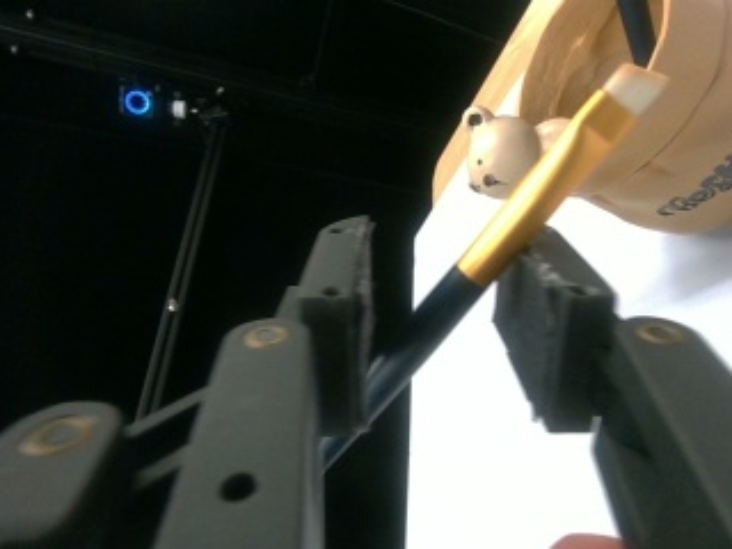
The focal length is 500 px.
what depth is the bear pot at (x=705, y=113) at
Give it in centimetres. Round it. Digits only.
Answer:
13
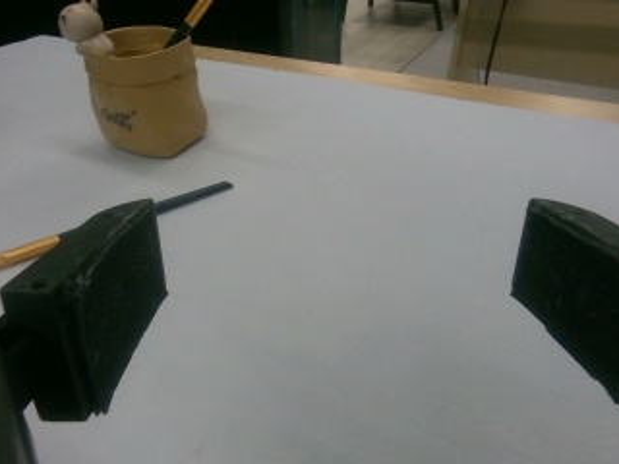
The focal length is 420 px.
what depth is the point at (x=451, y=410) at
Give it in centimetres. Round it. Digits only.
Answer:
16
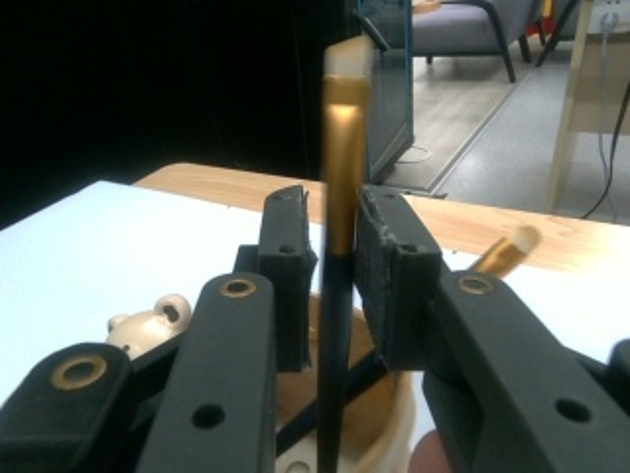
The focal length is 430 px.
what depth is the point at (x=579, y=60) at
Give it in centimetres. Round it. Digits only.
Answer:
119
